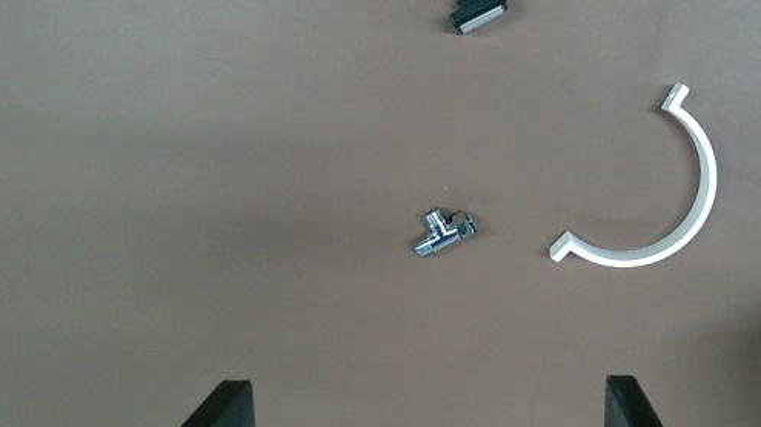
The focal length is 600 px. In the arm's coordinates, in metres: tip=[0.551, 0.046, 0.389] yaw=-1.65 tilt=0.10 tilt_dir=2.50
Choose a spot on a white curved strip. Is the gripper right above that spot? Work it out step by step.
White curved strip: pixel (635, 258)
Where the gripper would land: (481, 161)
Gap right in the picture ≈ 0.141 m
Gap up in the picture ≈ -0.091 m
Picture right, in the arm's axes = (cos(yaw), sin(yaw)) = (cos(-1.65), sin(-1.65)) = (-0.079, -0.997)
Picture up, in the arm's axes = (-sin(yaw), cos(yaw)) = (0.997, -0.079)
Move = gap right × picture right + gap up × picture up = 0.141 × (-0.079, -0.997) + (-0.091) × (0.997, -0.079) = (-0.102, -0.133) m
Target = tip + move = (0.551, 0.046) + (-0.102, -0.133) = (0.449, -0.087) m
Distance to move = √((-0.102)² + (-0.133)²) = 0.168 m
Lined up (within 0.02 m)? 0.168 ≥ 0.02, so no
